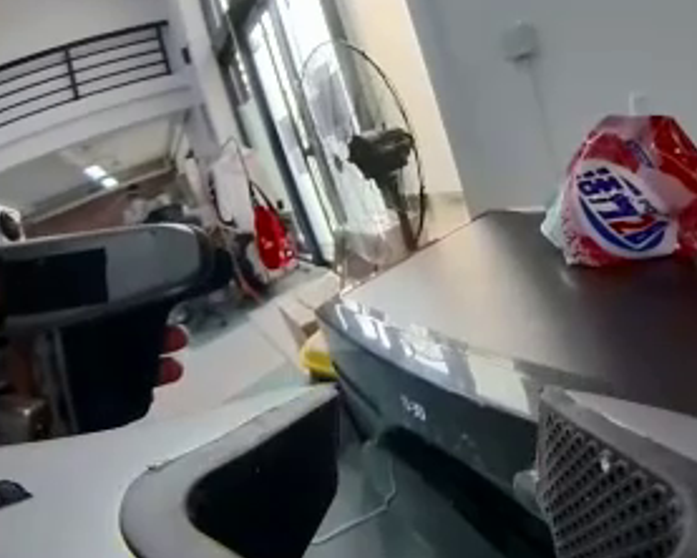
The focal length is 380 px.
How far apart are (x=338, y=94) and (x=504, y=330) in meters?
2.244

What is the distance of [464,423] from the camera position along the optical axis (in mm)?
349

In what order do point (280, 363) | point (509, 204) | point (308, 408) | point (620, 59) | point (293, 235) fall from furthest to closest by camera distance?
1. point (293, 235)
2. point (280, 363)
3. point (509, 204)
4. point (620, 59)
5. point (308, 408)

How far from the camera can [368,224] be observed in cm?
177.6

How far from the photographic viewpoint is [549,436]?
8.8 cm

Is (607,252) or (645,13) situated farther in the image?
(645,13)

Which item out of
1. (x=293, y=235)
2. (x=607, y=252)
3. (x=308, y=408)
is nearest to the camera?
(x=308, y=408)

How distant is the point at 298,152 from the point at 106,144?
2.815 meters

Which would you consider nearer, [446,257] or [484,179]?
[446,257]

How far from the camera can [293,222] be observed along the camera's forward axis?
3909 mm

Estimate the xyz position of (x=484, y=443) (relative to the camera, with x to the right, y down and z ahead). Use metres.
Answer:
(0.120, 0.157, 0.334)

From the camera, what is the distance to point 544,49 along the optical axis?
77.4cm

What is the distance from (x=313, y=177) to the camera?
3.051m

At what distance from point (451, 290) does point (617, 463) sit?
1.655 ft

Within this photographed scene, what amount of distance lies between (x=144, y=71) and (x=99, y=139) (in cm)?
100.0

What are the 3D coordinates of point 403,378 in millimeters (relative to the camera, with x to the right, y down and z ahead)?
(60, 112, 426)

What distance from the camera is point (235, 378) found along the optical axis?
7.948 ft

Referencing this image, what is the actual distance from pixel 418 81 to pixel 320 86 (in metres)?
1.001

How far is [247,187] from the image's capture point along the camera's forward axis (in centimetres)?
341.0

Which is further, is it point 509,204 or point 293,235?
point 293,235

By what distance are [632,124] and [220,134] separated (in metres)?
4.376

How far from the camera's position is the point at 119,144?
4.313 m

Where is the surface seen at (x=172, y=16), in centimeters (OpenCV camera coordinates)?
(-232.0, -308.7, 392.4)
